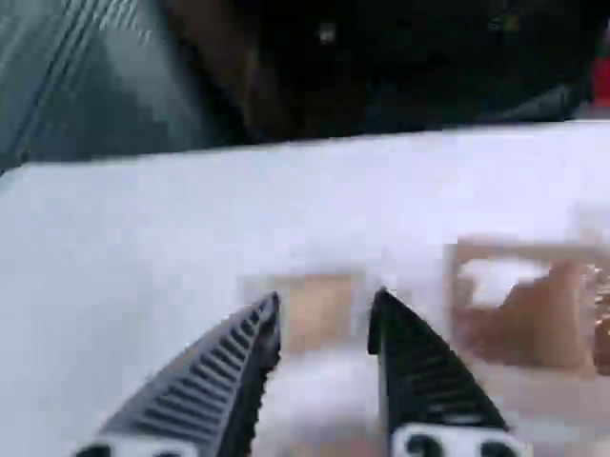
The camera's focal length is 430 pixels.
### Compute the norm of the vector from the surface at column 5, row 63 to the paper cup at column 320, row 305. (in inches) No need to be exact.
25

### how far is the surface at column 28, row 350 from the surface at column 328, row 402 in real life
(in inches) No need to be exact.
12

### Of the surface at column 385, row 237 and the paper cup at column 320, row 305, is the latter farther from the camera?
no

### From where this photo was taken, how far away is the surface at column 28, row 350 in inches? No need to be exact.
17

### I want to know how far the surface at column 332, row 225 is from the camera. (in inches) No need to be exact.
17

